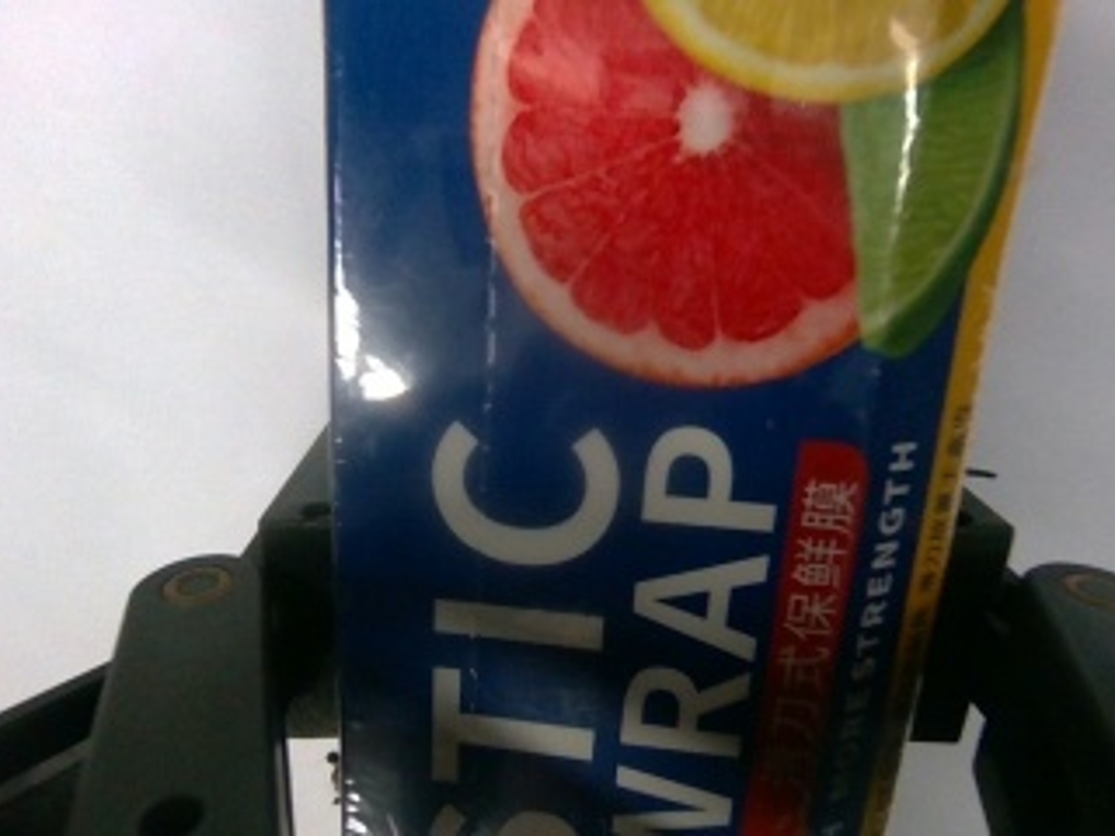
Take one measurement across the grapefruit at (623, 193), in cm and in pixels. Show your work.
True size ≈ 2.8 cm
Opposite edges: (482, 193), (844, 193)
Size in pixels = 844 - 482 = 362 px
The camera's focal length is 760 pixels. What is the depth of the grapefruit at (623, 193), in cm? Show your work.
Depth = focal length × true size / size in pixels = 760 × 2.8 / 362 = 5.9 cm
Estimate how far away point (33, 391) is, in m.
0.13
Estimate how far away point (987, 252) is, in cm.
5.8
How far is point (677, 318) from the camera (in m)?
0.06
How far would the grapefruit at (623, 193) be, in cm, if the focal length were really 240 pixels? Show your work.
Depth = focal length × true size / size in pixels = 240 × 2.8 / 362 = 1.9 cm
